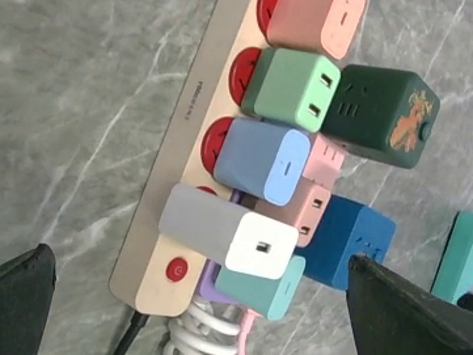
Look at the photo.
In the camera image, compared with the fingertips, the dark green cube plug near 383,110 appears higher.
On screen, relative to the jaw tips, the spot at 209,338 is lower.
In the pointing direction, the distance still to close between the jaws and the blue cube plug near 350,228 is 119 mm.
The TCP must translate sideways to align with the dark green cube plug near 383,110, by 112 mm right.
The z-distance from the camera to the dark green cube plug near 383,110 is 339 mm.
